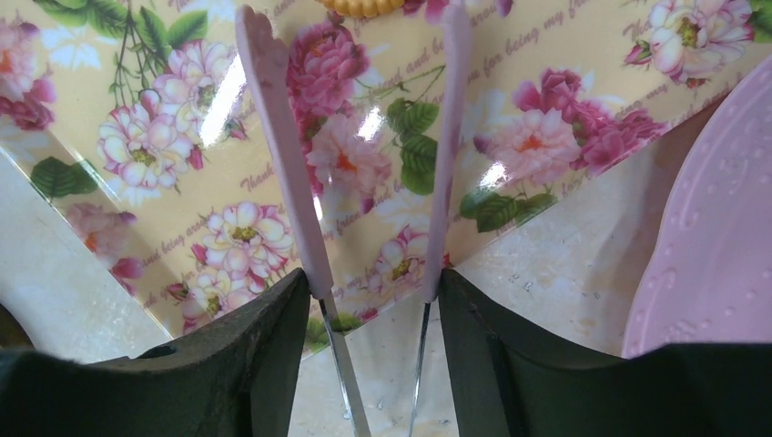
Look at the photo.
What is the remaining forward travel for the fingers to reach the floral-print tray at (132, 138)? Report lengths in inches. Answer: around 1.8 in
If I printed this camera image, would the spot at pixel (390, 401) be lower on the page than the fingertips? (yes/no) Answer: yes
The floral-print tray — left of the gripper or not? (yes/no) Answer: yes
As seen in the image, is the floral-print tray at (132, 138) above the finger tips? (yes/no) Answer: yes
